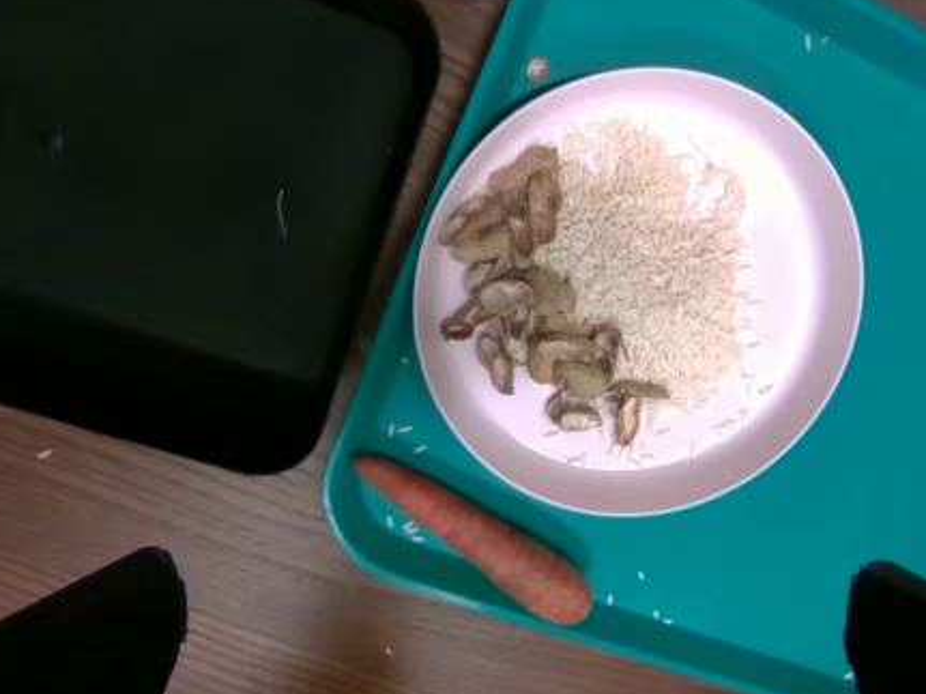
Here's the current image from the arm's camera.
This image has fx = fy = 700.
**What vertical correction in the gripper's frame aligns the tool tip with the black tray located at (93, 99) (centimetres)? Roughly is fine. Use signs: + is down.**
-4

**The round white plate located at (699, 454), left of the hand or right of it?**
right

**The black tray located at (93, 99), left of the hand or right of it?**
left

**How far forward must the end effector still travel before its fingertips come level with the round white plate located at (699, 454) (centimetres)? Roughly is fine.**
20

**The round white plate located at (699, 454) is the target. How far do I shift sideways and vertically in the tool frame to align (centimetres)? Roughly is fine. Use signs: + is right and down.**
(8, 12)

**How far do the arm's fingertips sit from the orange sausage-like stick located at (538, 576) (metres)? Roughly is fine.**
0.23

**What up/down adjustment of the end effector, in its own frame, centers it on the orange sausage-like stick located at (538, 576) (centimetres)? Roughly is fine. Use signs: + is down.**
16

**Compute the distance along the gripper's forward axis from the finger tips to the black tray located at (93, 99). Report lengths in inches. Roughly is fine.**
8

